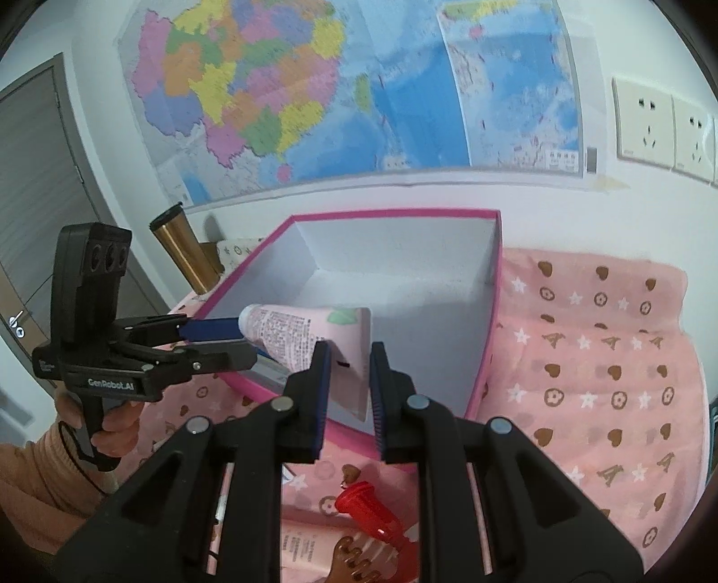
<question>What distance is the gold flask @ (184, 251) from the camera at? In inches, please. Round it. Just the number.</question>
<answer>19</answer>
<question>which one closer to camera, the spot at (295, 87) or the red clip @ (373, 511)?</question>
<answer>red clip @ (373, 511)</answer>
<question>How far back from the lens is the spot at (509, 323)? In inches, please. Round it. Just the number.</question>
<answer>11</answer>
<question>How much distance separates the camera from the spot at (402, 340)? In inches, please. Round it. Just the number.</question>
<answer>12</answer>
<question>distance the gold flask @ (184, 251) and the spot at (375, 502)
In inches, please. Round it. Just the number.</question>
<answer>21</answer>
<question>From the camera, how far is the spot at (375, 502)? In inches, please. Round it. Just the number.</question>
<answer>6</answer>
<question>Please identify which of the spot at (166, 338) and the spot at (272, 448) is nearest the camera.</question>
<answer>spot at (272, 448)</answer>
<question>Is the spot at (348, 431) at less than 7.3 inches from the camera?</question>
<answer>Yes.</answer>
